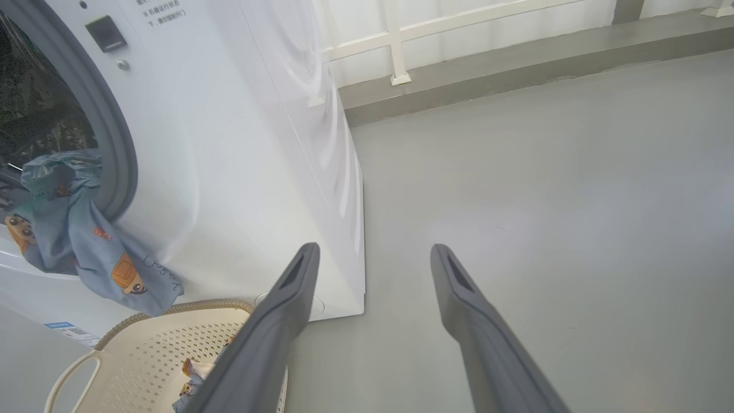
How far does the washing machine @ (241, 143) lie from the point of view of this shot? 0.23 meters
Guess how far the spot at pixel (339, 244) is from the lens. 0.36 meters
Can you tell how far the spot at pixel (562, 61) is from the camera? 0.78 meters
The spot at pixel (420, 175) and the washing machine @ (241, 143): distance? 0.50 meters
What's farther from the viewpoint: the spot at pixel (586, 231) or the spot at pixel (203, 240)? The spot at pixel (586, 231)
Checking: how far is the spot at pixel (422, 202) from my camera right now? 0.61 meters
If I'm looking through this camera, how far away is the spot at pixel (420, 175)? 0.67 meters
